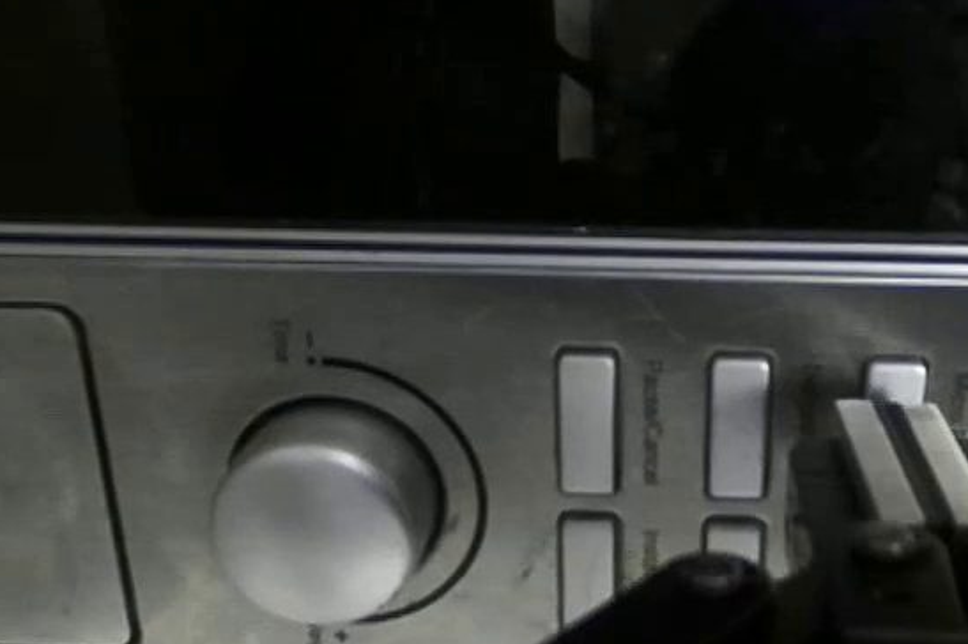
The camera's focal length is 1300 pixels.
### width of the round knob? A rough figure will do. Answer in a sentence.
The span of the round knob from edge to edge is 3 centimetres.

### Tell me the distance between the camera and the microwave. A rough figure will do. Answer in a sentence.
The range from the camera to the microwave is 17 centimetres.

